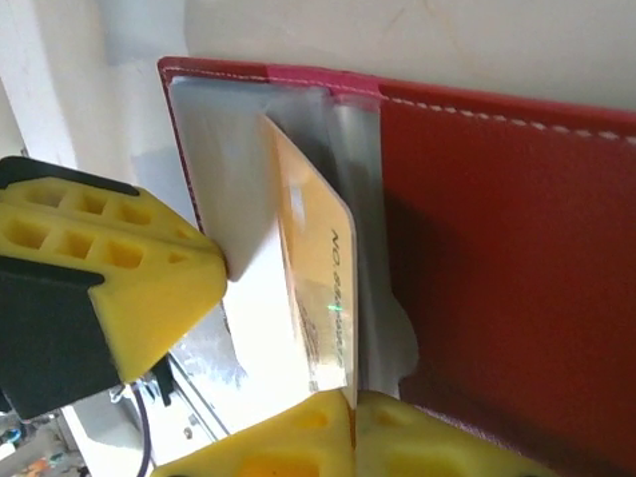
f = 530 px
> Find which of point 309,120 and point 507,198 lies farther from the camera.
Point 309,120
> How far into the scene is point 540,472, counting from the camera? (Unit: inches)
2.5 in
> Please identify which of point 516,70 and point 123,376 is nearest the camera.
Point 516,70
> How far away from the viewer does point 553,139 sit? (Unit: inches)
2.7 in
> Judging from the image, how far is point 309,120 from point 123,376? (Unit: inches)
3.6 in
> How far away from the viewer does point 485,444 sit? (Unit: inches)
2.8 in
